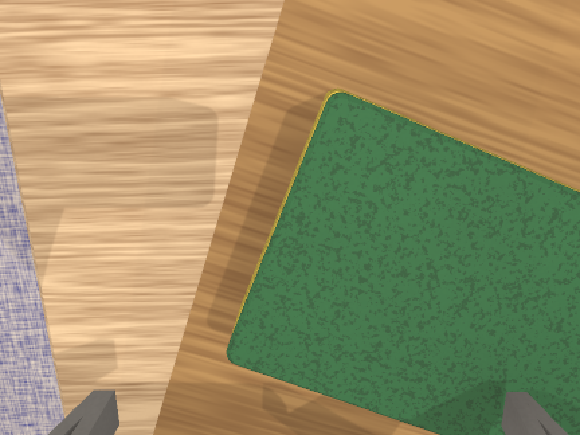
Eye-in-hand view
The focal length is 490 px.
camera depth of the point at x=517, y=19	112 mm
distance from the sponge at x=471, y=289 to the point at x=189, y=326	78 mm
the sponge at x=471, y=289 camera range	106 mm
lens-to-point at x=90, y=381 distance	148 mm
